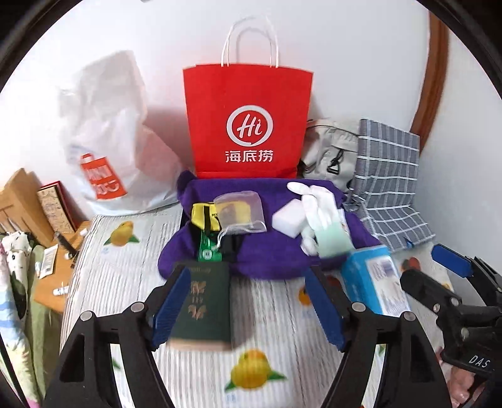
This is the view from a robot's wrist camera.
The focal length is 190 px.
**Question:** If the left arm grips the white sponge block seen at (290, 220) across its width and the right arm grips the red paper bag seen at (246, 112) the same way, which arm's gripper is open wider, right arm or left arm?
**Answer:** right arm

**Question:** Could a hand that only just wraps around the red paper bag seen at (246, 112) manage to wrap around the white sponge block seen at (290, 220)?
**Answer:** yes

